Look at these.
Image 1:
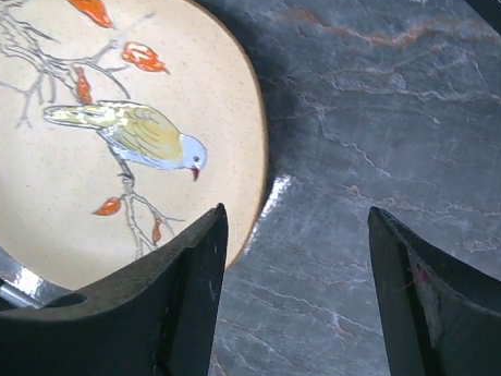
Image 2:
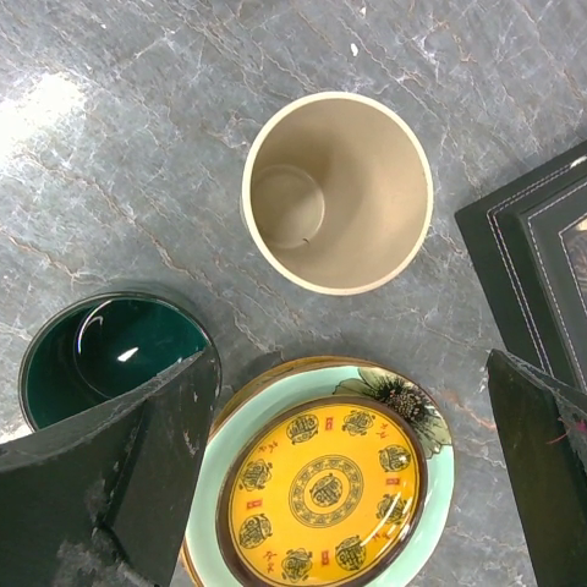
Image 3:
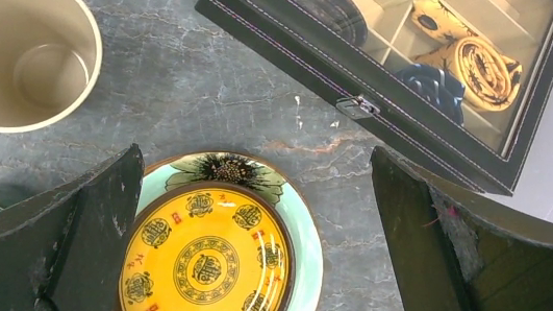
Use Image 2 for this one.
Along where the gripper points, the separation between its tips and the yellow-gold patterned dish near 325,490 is 33 mm.
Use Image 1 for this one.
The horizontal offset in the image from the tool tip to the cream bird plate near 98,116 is 122 mm left.
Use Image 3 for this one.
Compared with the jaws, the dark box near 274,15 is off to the right.
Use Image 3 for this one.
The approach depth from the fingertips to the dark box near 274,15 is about 172 mm.
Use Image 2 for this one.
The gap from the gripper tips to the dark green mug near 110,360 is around 209 mm.
